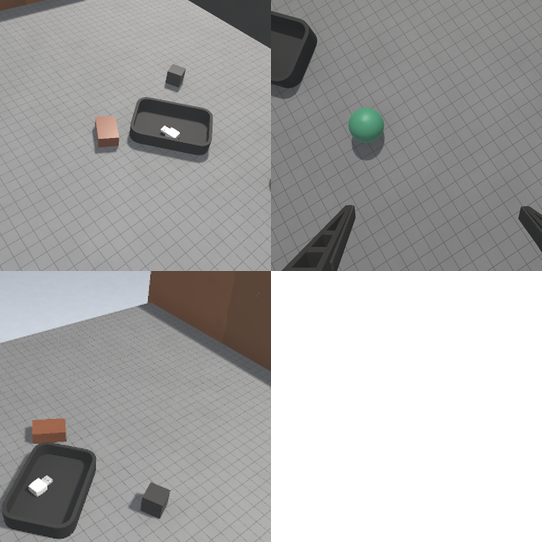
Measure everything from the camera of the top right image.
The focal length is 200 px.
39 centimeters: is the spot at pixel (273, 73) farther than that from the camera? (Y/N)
N
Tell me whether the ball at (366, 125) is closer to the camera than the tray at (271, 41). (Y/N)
Y
